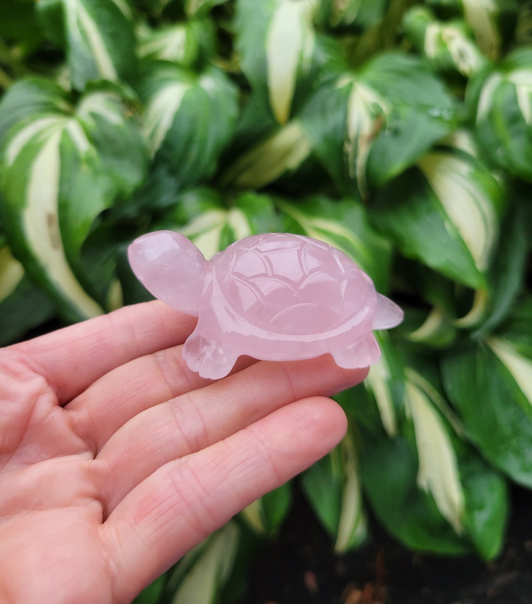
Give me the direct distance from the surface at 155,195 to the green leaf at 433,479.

191 mm.

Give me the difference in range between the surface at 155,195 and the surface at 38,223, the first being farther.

46 mm.

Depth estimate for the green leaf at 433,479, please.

298 mm.

